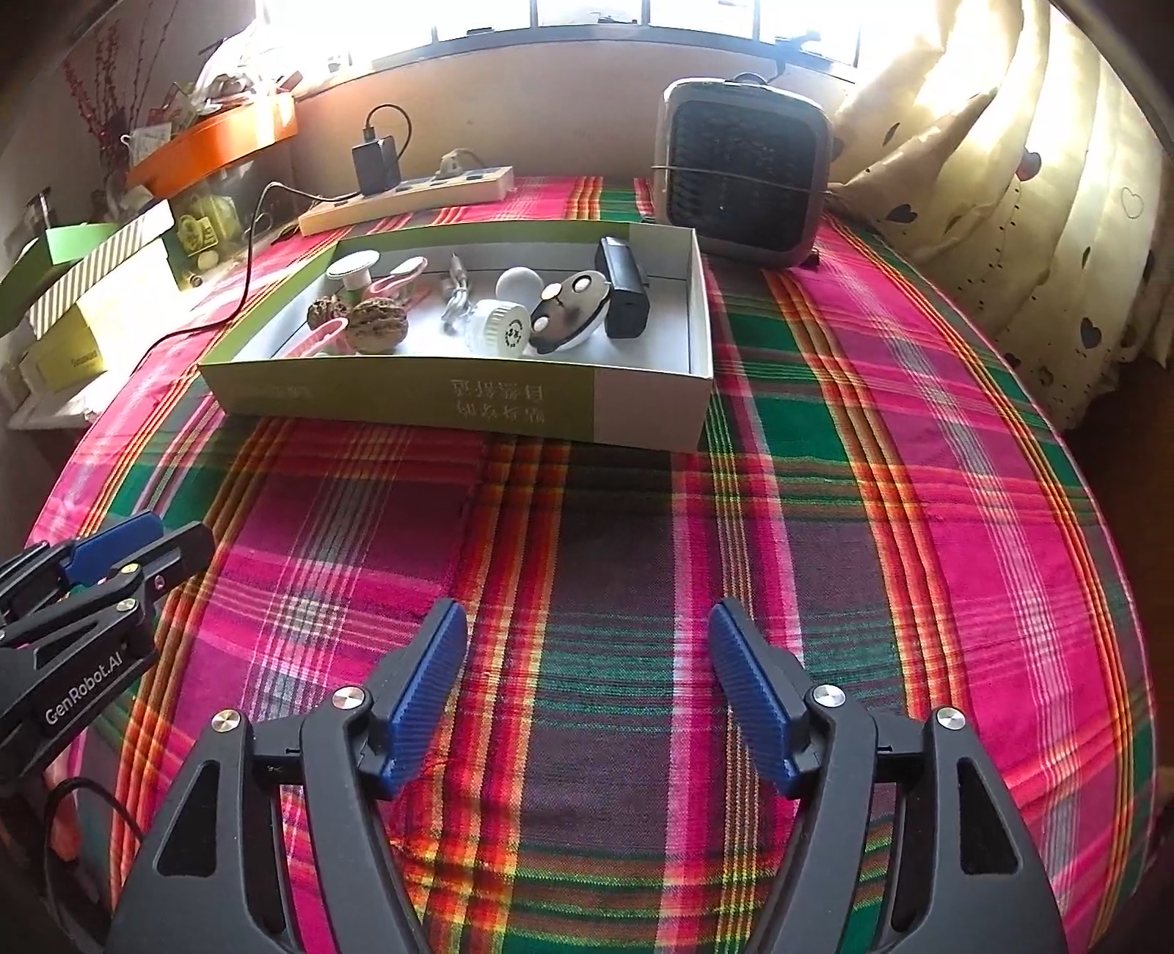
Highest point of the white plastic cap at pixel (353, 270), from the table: 35 millimeters
